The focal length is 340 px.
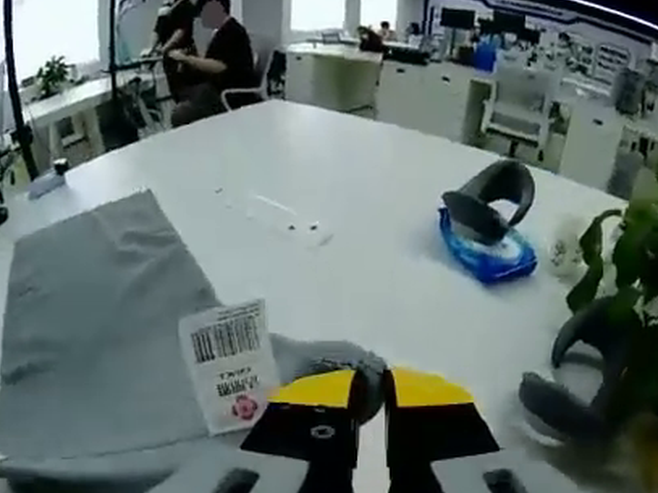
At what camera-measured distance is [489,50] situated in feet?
8.744

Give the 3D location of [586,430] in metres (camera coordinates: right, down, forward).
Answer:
(0.215, 0.169, 0.200)

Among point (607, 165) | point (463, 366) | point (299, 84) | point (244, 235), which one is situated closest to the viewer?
point (463, 366)

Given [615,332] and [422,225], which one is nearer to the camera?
[615,332]

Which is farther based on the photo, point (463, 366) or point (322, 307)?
point (322, 307)

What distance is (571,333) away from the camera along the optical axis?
31.0 cm

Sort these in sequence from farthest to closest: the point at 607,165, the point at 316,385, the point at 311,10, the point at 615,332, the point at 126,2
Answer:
the point at 311,10
the point at 607,165
the point at 126,2
the point at 615,332
the point at 316,385

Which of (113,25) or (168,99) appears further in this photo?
(168,99)

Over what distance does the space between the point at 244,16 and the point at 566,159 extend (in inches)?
155.69

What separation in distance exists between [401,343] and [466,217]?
0.646 feet

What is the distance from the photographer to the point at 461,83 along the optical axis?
221.6 centimetres

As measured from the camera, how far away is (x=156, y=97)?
2.086m

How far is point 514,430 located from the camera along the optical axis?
26.7cm

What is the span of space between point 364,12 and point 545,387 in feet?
22.577

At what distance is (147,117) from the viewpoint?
2.084 m

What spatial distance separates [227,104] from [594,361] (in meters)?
2.216

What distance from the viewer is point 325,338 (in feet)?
1.218

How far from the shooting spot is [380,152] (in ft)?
2.641

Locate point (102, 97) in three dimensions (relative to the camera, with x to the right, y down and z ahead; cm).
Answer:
(-153.8, -93.0, 173.9)

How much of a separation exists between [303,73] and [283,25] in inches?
80.58

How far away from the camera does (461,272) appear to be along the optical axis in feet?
1.512

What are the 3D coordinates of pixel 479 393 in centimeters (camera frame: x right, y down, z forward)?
(15.2, 15.7, 30.8)

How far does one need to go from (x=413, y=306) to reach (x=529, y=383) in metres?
0.182
